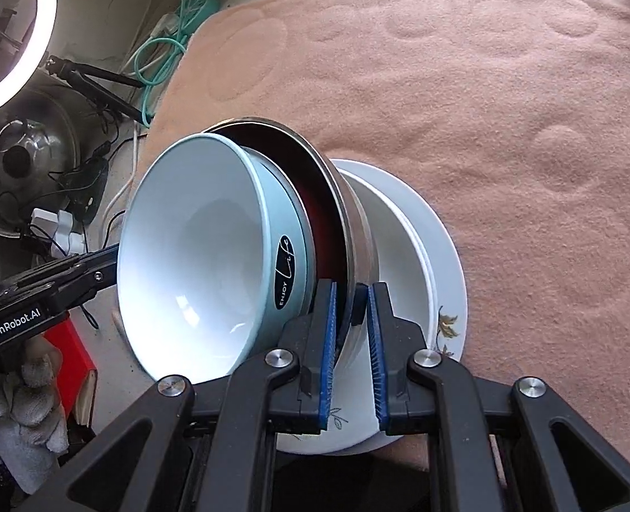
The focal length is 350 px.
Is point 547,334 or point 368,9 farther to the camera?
point 368,9

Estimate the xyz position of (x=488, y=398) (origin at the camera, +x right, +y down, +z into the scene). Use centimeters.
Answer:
(4.1, 3.7, 7.2)

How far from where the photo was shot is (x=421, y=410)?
70 mm

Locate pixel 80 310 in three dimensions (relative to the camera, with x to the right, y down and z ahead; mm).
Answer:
(-425, 114, 521)

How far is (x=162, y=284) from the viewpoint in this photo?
0.172 m

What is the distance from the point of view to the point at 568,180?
0.569 ft

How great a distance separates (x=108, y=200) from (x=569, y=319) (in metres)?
0.636

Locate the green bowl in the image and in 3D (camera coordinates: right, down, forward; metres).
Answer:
[210, 258], at (-0.054, 0.002, 0.172)

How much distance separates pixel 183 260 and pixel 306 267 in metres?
0.084

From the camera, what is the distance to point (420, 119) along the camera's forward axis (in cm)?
22.7

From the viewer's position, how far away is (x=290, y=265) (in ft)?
0.379

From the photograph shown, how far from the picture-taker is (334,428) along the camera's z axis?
19.0 centimetres

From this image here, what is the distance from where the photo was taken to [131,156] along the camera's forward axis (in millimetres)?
502

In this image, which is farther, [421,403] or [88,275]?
[88,275]

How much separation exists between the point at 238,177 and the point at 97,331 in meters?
0.494

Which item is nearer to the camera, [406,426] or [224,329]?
[406,426]

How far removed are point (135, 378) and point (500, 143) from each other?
492 mm

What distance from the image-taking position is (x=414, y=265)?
17.0 cm
